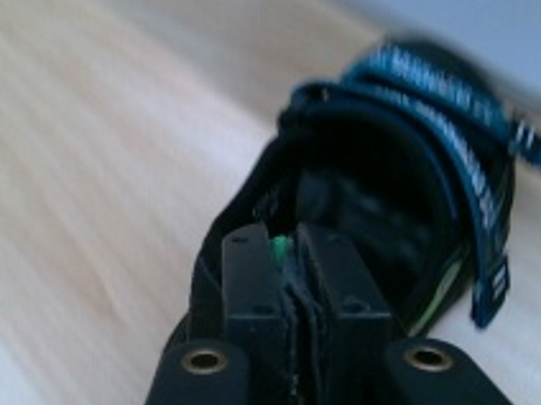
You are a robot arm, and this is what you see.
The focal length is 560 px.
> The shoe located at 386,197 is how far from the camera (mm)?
Roughly 165 millimetres
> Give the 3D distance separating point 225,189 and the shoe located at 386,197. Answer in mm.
Roughly 91 millimetres
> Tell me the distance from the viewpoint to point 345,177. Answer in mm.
Roughly 168 millimetres
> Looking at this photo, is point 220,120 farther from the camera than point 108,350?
Yes
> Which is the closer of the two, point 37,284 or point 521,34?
Point 37,284
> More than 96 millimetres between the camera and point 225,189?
Yes
